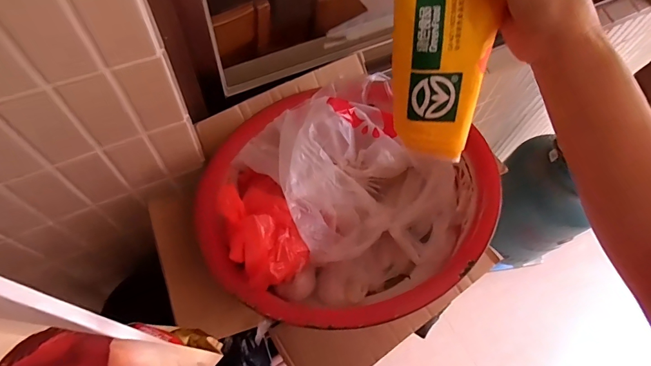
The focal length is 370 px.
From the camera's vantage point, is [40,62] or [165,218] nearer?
[40,62]

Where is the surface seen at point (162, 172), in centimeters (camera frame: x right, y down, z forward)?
(-21.6, -1.4, 49.1)

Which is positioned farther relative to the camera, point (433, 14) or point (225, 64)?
point (225, 64)

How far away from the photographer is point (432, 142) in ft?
1.174

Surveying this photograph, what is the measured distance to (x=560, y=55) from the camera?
0.907 feet

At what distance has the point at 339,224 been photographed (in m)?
0.459

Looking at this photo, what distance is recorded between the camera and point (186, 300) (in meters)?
0.433

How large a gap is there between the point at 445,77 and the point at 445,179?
7.02 inches

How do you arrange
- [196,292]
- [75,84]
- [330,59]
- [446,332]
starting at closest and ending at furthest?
1. [75,84]
2. [196,292]
3. [330,59]
4. [446,332]

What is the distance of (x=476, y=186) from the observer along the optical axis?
17.00 inches

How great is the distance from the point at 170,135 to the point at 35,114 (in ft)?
0.433

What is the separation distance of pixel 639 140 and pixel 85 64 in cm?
44.7

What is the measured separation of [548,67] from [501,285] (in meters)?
1.217

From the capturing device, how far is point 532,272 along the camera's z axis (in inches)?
51.64

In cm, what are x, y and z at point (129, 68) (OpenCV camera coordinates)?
(-18.4, -10.7, 34.6)

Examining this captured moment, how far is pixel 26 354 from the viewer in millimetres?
140

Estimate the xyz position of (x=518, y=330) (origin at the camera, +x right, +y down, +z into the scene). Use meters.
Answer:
(0.643, 0.490, 1.229)

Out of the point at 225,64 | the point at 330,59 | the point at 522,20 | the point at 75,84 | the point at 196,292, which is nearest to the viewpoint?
the point at 522,20

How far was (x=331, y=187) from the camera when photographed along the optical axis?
46.3 cm

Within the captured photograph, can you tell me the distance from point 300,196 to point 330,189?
0.043 metres

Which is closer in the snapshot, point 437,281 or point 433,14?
point 433,14

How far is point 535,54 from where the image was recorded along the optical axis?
0.290 metres

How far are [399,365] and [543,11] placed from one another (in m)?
1.161
